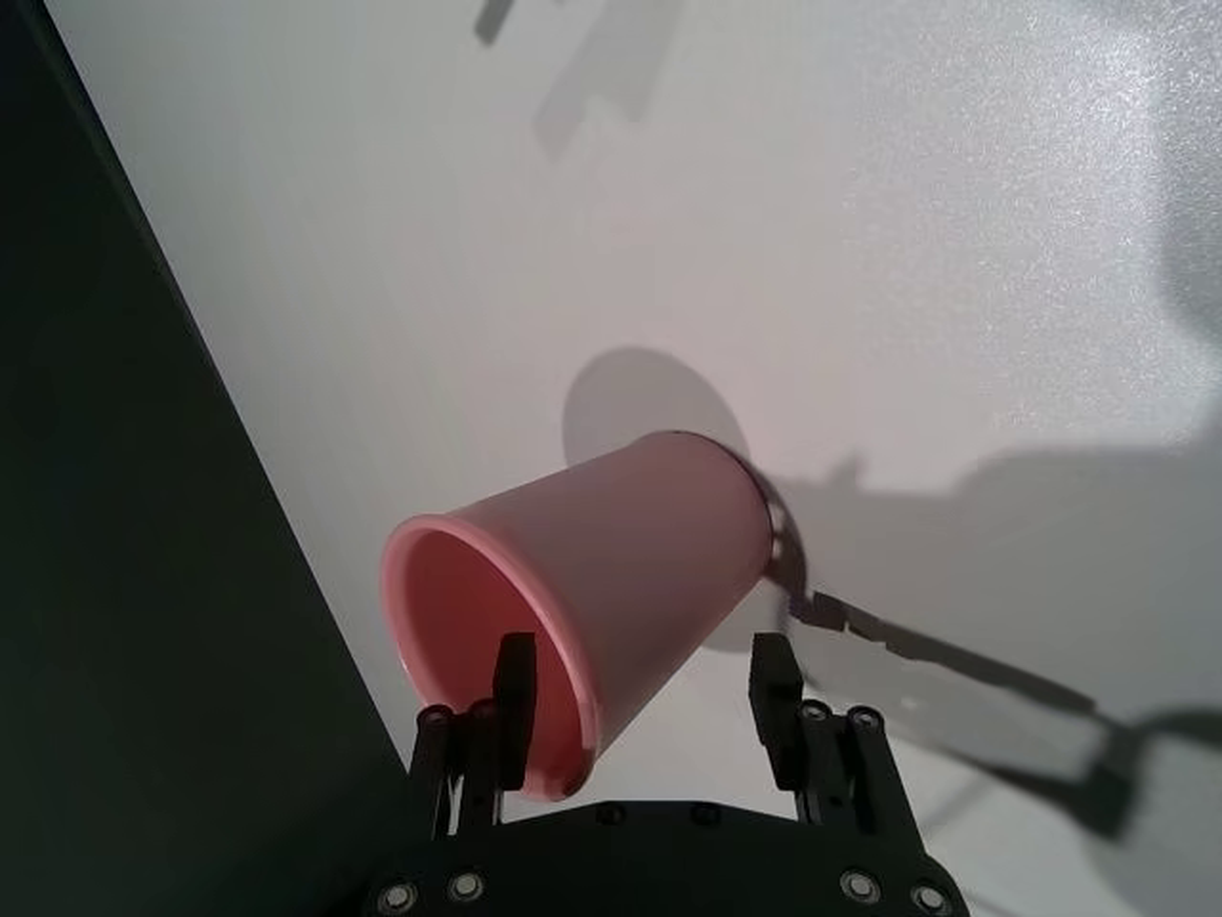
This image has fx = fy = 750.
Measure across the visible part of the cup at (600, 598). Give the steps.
Actual size ≈ 5.6 cm
Opposite edges: (486, 498), (679, 667)
Size in pixels = sqrt((679 - 486)^2 + (667 - 498)^2) = 257 px
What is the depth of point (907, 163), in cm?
14.8
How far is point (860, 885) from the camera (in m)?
0.098
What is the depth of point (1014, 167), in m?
0.136
